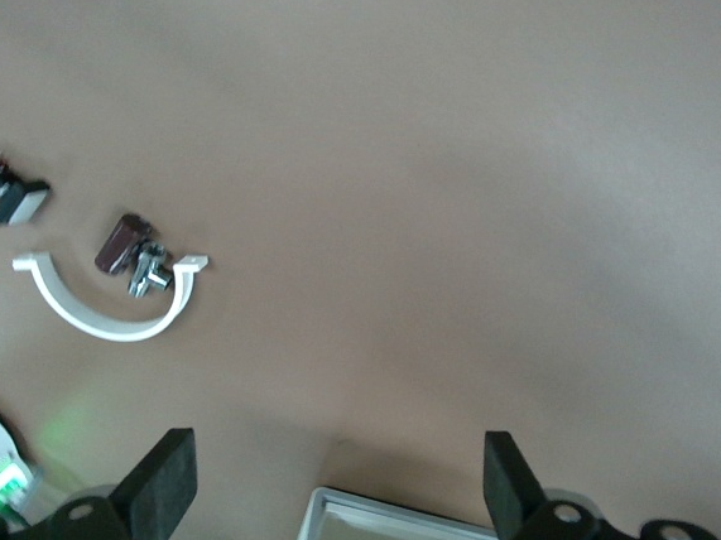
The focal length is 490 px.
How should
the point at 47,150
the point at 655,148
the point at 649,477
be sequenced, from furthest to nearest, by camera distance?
the point at 649,477 → the point at 47,150 → the point at 655,148

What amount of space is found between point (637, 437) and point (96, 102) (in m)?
0.655

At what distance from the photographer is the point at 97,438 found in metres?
0.618

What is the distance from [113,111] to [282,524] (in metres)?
0.542

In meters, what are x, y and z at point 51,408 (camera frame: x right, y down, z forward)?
(-0.381, 0.171, 0.605)

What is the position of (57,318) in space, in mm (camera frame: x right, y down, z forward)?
(-337, 54, 547)

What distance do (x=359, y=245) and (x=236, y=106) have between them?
16.7 centimetres

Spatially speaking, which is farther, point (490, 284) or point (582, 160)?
point (490, 284)

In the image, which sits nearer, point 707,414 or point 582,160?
point 582,160

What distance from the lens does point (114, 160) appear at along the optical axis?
0.464m

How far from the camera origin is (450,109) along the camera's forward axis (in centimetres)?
41.7

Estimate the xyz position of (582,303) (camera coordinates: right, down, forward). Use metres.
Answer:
(0.221, 0.033, 0.480)

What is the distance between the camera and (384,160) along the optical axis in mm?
440

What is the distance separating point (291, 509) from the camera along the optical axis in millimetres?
640

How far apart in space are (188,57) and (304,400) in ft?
1.218

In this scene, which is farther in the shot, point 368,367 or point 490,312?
point 368,367

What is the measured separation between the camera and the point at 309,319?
51.6cm

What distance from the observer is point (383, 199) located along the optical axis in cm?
45.5

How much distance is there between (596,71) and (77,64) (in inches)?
17.40

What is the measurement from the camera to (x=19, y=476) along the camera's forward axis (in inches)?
25.27

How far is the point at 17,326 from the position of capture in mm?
556

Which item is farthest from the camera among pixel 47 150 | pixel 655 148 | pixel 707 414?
pixel 707 414

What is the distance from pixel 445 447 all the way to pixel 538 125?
0.373 metres
